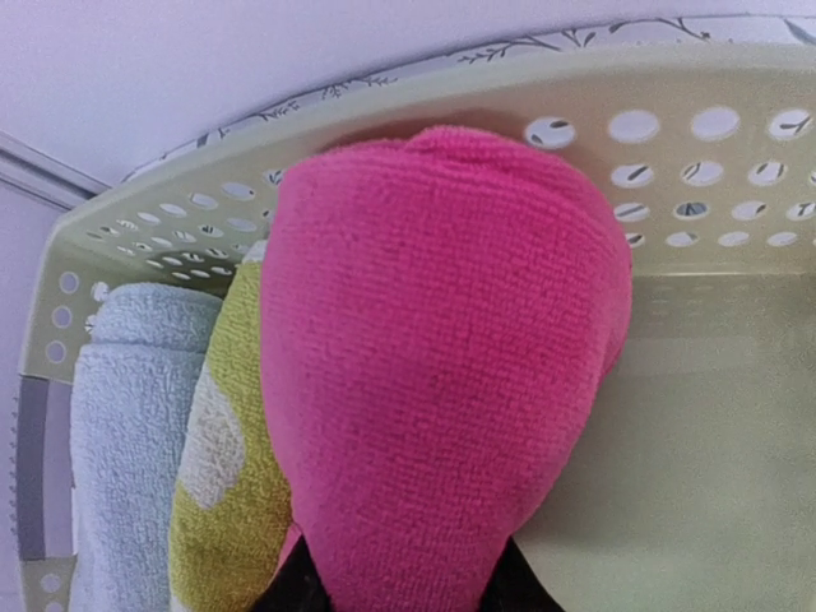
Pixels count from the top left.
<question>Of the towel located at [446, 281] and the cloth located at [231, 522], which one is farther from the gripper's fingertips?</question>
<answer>the towel</answer>
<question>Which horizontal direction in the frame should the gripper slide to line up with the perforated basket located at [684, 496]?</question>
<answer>right</answer>
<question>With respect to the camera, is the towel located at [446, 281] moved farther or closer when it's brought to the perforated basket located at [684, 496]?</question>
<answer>farther</answer>
